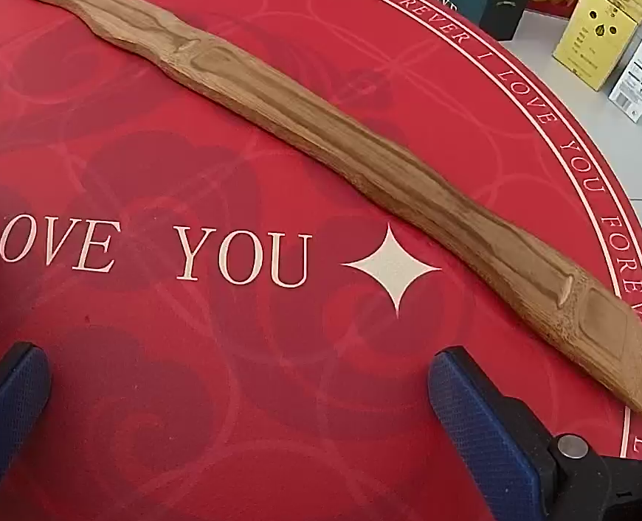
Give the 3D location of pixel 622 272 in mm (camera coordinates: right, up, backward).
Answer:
(121, -8, -152)

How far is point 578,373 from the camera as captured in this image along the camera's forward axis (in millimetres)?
129

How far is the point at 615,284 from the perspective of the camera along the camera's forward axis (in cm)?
14.8

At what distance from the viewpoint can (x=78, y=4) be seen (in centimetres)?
17.4

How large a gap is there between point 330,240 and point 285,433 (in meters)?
0.059

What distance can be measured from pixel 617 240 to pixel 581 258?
28mm

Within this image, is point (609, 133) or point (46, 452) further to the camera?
point (609, 133)

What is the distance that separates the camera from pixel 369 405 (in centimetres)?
11.6

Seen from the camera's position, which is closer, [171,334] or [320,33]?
[171,334]

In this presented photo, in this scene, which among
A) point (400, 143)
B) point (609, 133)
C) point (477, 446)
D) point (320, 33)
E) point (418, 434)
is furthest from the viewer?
point (609, 133)

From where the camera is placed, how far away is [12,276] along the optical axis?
0.114 metres

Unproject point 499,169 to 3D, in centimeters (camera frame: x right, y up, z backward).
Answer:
(7.1, 3.4, -16.6)

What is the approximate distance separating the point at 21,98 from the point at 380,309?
0.529 ft

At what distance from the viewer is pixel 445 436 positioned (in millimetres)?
114

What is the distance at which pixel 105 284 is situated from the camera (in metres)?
0.119

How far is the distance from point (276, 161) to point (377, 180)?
0.115 feet

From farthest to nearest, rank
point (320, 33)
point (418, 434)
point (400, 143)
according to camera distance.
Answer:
point (320, 33) > point (400, 143) > point (418, 434)

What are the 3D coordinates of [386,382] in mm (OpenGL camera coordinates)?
(18, -33, -120)

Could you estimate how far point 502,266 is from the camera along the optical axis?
13.2cm

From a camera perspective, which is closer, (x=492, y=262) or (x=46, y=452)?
(x=46, y=452)

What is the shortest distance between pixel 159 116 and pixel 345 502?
14.0cm

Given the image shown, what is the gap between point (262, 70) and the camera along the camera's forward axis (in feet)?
0.529

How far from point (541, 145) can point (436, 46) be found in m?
0.072
